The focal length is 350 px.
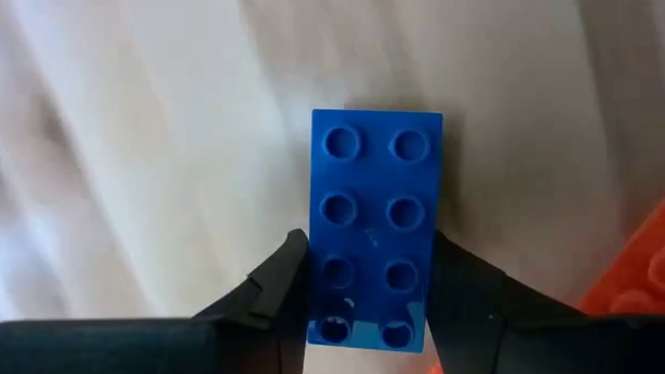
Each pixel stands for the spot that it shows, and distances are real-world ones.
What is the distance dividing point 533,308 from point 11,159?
188 mm

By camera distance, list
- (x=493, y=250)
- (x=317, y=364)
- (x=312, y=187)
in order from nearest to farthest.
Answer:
1. (x=312, y=187)
2. (x=493, y=250)
3. (x=317, y=364)

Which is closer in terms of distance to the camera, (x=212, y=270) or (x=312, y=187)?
(x=312, y=187)

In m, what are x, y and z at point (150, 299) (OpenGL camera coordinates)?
(-0.075, -0.046, -0.143)

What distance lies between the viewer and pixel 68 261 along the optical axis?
148 millimetres

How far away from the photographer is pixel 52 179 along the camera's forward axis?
5.50 inches

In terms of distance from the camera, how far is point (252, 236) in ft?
0.412

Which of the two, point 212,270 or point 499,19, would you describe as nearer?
point 499,19

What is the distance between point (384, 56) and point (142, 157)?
0.304 ft

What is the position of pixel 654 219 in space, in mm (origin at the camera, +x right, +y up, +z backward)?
(86, -9, -94)

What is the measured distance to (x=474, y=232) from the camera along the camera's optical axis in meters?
0.109

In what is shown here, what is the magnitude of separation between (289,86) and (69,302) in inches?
5.49

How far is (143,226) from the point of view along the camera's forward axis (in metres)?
0.135

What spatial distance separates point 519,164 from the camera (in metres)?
0.101

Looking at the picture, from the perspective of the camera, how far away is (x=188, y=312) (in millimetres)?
141

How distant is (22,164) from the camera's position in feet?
0.464

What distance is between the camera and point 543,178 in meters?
0.101

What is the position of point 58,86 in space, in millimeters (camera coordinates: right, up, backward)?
(-102, 37, -129)

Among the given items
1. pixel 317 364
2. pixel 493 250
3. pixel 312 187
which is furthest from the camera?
pixel 317 364

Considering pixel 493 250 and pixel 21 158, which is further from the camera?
pixel 21 158

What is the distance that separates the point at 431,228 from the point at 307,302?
35 mm

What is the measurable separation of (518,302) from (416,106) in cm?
6.1

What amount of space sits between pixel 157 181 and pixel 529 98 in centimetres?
12.5
